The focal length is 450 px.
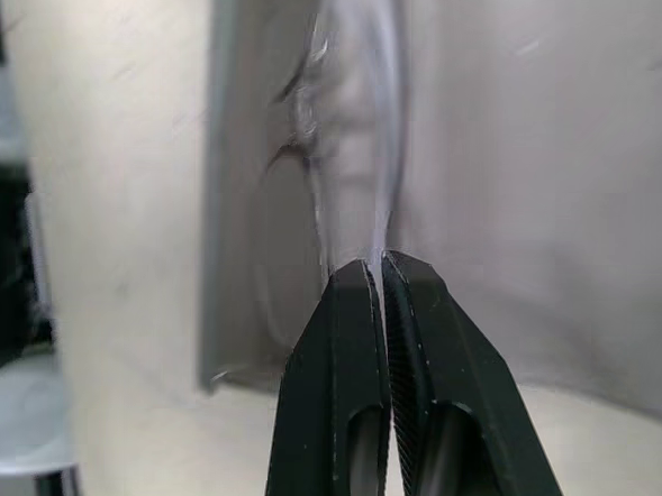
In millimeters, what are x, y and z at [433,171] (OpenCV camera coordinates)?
(26, -20, 115)

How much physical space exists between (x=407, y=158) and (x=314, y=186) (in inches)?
1.04

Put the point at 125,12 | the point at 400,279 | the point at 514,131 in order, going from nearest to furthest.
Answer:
the point at 400,279
the point at 514,131
the point at 125,12

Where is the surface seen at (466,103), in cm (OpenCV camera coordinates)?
(3.5, -3.7, 11.4)

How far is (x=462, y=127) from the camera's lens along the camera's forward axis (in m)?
0.114

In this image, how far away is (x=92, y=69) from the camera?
0.173 metres

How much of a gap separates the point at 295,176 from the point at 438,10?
5.8 centimetres

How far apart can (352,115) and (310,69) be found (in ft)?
0.056

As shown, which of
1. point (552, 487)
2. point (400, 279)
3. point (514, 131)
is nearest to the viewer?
point (552, 487)

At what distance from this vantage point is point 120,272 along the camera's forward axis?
15.9cm

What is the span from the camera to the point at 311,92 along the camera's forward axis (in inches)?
4.74

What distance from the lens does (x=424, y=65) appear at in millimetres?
117

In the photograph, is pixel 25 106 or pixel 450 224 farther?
pixel 25 106

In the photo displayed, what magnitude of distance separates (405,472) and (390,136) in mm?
80

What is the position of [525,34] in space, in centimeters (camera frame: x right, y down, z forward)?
(5.1, -5.6, 11.5)

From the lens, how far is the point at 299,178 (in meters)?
0.123

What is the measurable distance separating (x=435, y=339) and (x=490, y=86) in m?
0.077

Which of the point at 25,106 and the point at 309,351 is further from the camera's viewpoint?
the point at 25,106

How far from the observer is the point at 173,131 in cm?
15.4

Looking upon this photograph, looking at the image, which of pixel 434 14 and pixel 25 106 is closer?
pixel 434 14

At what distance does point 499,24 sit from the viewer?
116 mm

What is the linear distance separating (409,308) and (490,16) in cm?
8.9

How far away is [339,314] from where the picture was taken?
72 millimetres
